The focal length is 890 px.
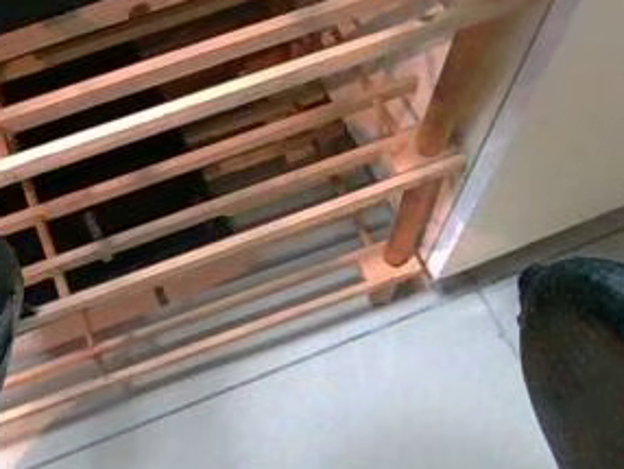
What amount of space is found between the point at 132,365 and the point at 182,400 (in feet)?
0.19

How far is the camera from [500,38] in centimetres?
54.0

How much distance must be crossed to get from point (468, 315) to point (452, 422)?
100 millimetres

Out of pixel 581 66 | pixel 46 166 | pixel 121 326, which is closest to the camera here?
pixel 46 166

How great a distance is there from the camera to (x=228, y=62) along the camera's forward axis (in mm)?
482

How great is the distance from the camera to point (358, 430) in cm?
81.0

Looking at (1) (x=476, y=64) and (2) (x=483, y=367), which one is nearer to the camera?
(1) (x=476, y=64)

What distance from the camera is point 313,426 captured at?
81.0cm

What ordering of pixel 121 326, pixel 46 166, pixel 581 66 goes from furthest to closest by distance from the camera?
pixel 121 326 > pixel 581 66 > pixel 46 166

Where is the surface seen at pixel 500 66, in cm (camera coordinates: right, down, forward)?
(11.6, -10.5, 56.2)

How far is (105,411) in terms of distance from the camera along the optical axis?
806 mm

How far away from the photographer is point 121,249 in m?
0.60

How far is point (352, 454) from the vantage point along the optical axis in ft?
2.63

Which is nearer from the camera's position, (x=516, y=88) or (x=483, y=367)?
(x=516, y=88)

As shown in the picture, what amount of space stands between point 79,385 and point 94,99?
1.511 ft

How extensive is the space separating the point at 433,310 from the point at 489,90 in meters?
0.31

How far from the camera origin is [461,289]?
85.7 cm

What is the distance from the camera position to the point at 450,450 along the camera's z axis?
2.650 ft

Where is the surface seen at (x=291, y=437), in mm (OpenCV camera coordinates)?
(-20, 182, 805)

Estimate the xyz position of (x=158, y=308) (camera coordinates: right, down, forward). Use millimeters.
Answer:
(-140, 68, 795)

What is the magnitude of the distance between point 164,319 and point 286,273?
0.401 feet

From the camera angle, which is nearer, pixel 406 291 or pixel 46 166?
pixel 46 166

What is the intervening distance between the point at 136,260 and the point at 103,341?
19.0 centimetres
